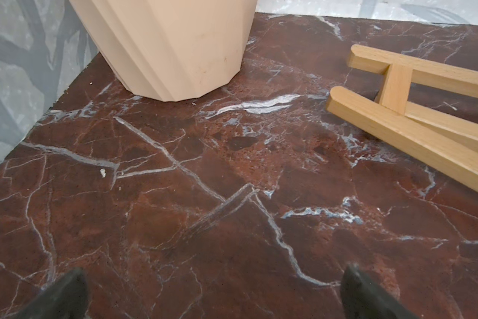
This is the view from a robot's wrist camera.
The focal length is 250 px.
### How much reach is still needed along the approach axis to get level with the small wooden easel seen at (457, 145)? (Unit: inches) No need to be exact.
4in

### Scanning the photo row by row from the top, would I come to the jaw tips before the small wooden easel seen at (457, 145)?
no

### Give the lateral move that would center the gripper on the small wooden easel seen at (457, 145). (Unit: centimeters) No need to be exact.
17cm right

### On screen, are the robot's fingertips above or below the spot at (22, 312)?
above

